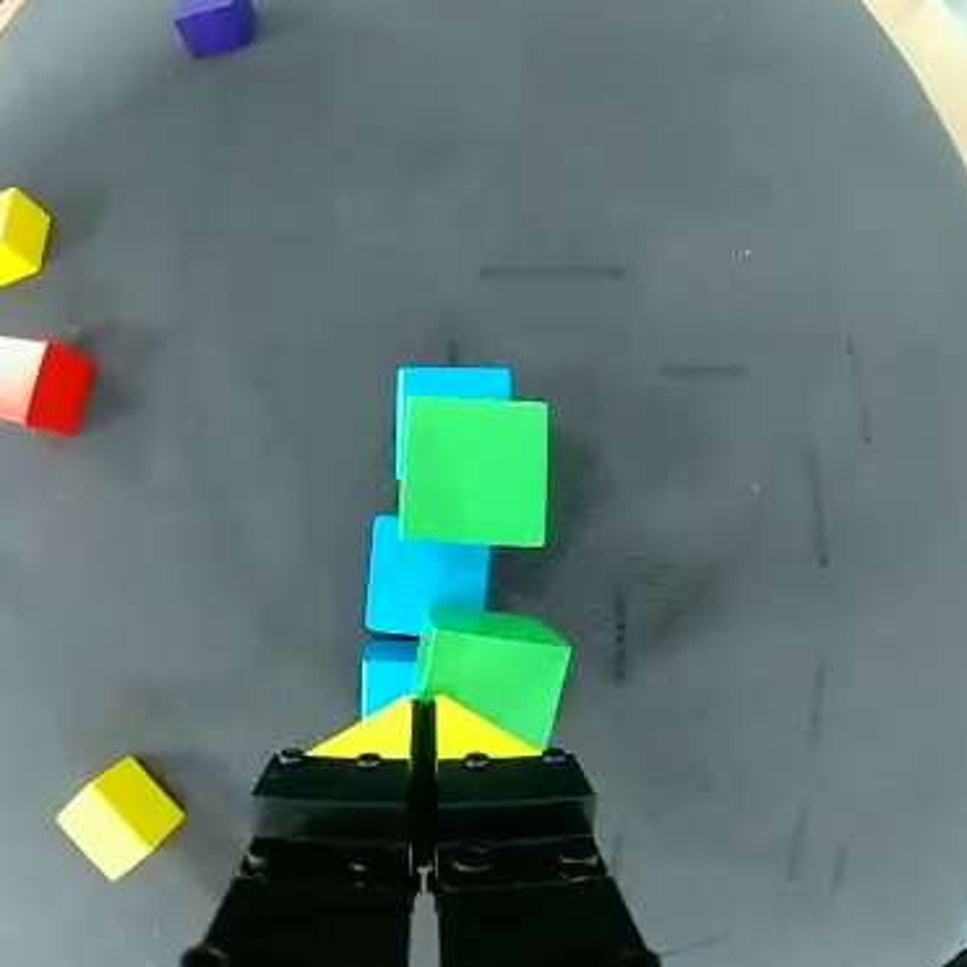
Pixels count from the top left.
From this camera angle, which side of the blue cube seen at [418, 379] should you search to find the yellow cube seen at [123, 814]: left or right? Return JSON. -> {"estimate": "left"}
Cropping steadily from the right border, which object starts losing pixels first: the red cube seen at [37, 384] or the blue cube seen at [418, 379]? Return JSON. -> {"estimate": "the blue cube"}
Which of the red cube seen at [37, 384] or the yellow cube seen at [123, 814] survives longer if the picture is cropped downward from its top? Return JSON. -> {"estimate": "the yellow cube"}
